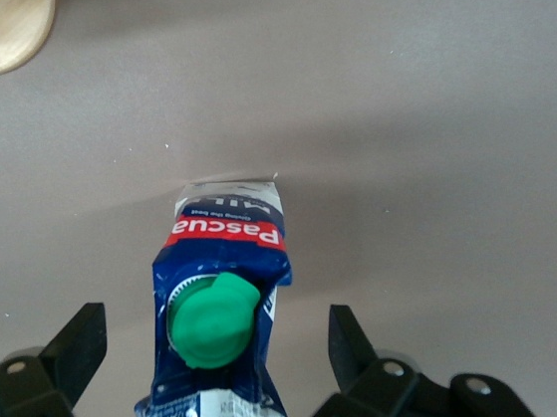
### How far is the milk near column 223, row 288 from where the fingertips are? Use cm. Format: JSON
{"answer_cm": 3.5}

